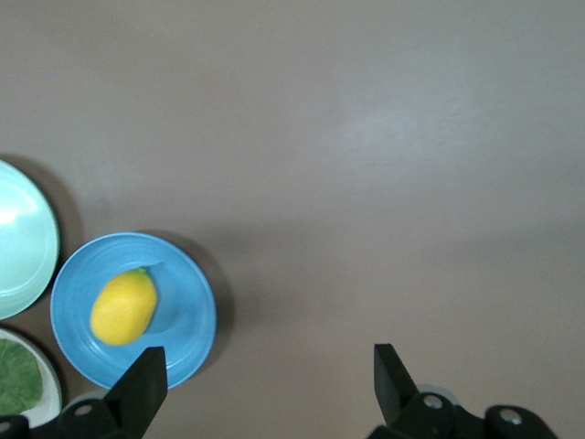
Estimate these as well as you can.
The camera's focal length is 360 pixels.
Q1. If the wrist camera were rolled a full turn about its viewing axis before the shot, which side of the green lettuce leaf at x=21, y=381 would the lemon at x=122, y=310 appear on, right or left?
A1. right

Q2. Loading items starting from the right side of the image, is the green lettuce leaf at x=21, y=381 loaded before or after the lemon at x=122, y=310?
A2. after

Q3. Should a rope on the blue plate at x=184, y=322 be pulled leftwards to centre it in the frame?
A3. no

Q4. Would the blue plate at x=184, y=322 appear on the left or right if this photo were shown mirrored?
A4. right

